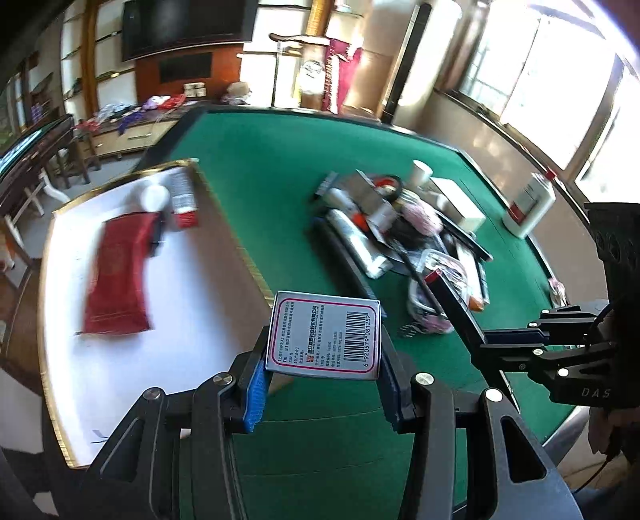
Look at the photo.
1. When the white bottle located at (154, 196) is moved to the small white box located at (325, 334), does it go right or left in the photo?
Right.
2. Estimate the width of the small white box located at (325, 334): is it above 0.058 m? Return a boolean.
False
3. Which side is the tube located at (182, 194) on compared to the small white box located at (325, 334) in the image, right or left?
Left.
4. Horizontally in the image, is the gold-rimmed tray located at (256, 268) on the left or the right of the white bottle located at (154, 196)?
Right.
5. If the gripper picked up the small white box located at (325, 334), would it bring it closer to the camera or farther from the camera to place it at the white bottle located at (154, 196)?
Farther.
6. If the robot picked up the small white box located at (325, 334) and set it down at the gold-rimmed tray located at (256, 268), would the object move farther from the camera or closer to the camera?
Farther.
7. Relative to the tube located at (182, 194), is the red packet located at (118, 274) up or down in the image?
Down.
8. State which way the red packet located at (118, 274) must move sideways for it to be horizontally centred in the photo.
Right.
